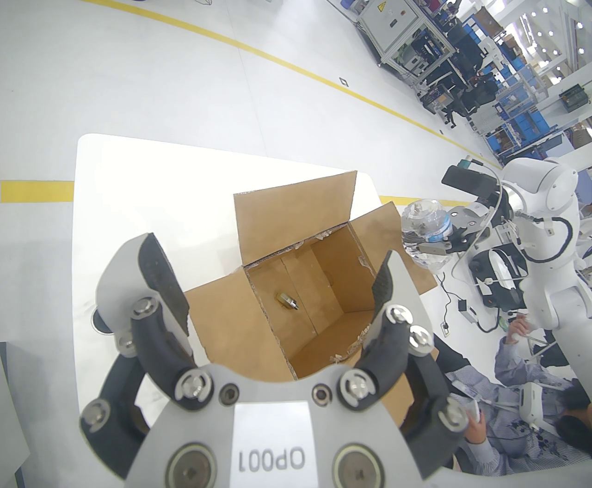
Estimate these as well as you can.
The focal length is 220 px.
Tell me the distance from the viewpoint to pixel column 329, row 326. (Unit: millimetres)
roughly 581 millimetres
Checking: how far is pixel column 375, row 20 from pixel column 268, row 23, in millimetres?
roughly 2827 millimetres
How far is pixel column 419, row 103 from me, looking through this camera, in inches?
roughly 175.2 inches
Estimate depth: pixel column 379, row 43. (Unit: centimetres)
roughly 378.1 centimetres
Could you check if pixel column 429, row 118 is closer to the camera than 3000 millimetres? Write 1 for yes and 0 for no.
0
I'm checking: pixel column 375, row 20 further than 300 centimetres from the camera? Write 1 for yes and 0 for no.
1
